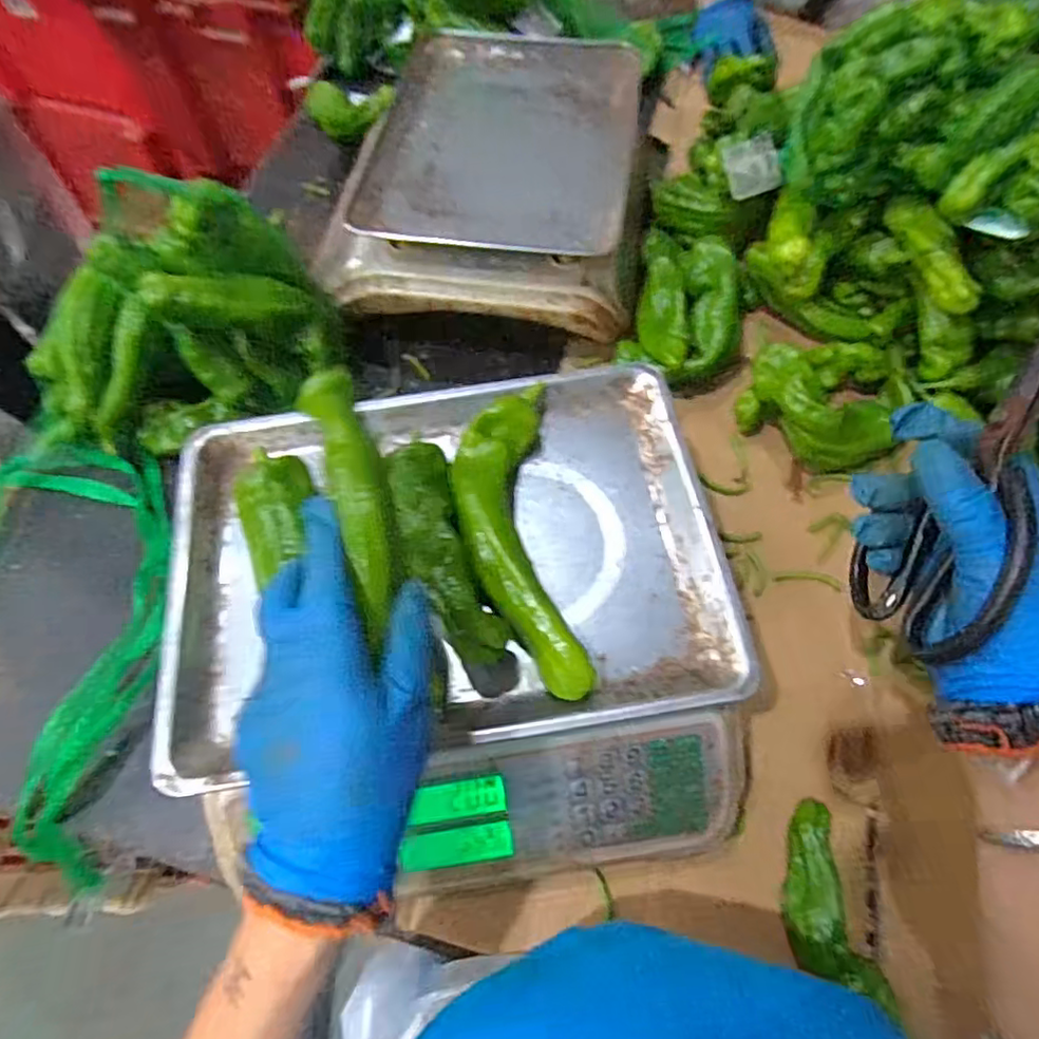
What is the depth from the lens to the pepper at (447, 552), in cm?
38.7
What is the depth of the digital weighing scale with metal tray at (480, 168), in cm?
63.4
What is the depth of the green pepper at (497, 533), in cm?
39.6
